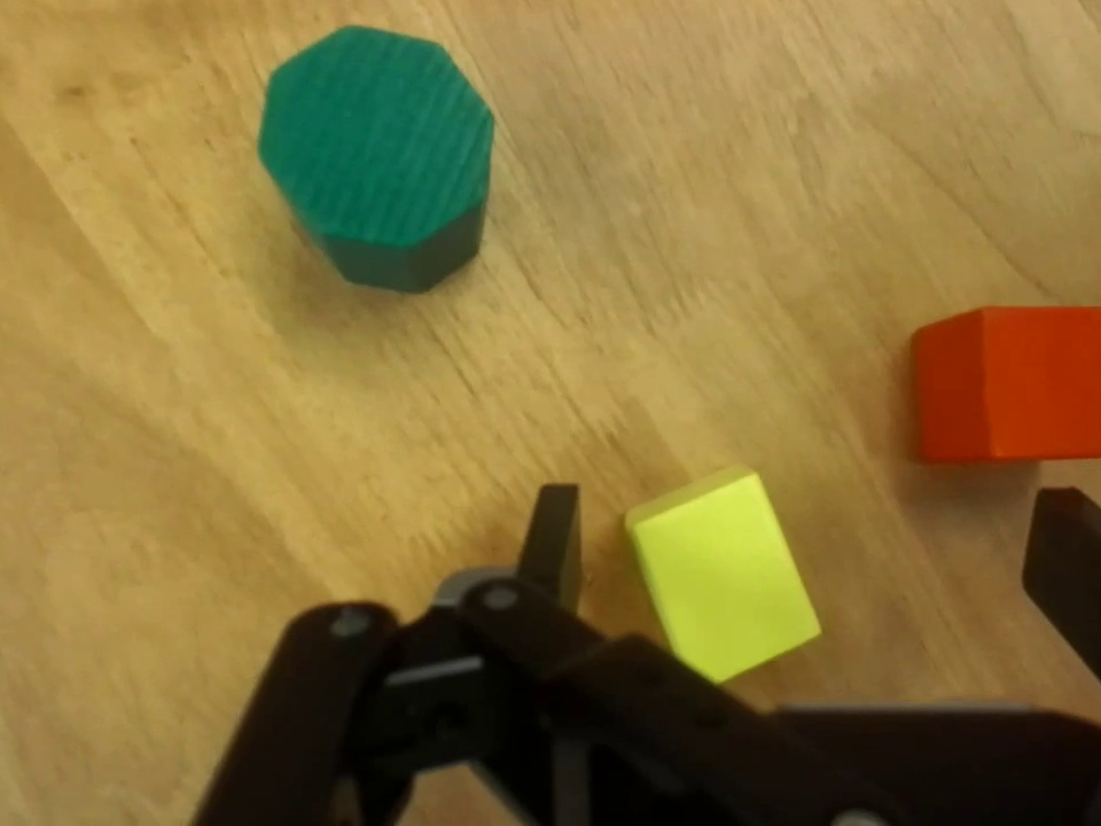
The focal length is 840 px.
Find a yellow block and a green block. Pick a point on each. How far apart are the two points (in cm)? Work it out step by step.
Yellow block: pixel (727, 579), depth ≈ 15.8 cm
Green block: pixel (379, 149), depth ≈ 14.1 cm
Offset in the image plane ≈ 9.7 cm
Depth offset = 15.8 - 14.1 = 1.7 cm
Straight-line distance = sqrt(offset in the image plane^2 + depth offset^2) = sqrt(9.7^2 + 1.7^2) = 9.8 cm
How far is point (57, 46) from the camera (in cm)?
16.8
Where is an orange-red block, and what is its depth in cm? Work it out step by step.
Position in the image: (1025, 384)
Edge pixels: (1016, 307), (1020, 460)
Size in pixels = sqrt((1020 - 1016)^2 + (460 - 307)^2) = 153 px
Real size ≈ 3.2 cm
Distance = focal length * real size / size in pixels = 840 * 3.2 / 153 = 17.6 cm
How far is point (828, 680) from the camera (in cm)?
19.1
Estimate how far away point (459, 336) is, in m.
0.180
